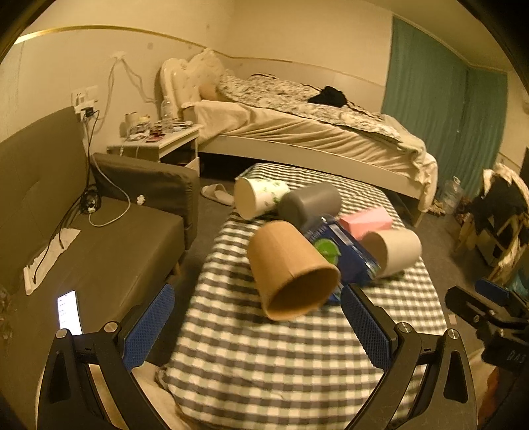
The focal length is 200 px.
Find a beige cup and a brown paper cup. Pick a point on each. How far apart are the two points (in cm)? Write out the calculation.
Beige cup: pixel (256, 196), depth ~ 30.5 cm
Brown paper cup: pixel (302, 285), depth ~ 23.4 cm
Offset across the image ~ 12.9 cm
Depth offset = 30.5 - 23.4 = 7.1 cm
Straight-line distance = sqrt(offset across the image**2 + depth offset**2) = sqrt(12.9**2 + 7.1**2) = 14.7 cm
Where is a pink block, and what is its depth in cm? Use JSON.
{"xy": [372, 220], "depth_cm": 29.1}
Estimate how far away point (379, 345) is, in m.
0.062
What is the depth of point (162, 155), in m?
0.858
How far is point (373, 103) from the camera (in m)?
2.005
